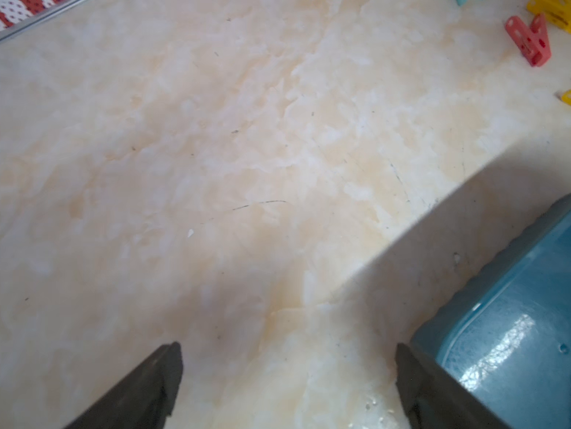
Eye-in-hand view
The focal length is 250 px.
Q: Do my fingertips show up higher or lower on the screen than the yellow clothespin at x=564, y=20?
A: lower
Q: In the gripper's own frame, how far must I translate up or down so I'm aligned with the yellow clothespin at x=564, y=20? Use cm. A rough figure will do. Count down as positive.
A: -14
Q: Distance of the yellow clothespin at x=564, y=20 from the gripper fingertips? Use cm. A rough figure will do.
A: 41
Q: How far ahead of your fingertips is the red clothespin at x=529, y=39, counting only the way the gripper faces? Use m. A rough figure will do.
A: 0.23
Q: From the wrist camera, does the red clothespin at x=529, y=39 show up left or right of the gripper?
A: right
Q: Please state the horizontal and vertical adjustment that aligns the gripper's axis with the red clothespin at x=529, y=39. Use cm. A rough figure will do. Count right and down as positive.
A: 24, -12
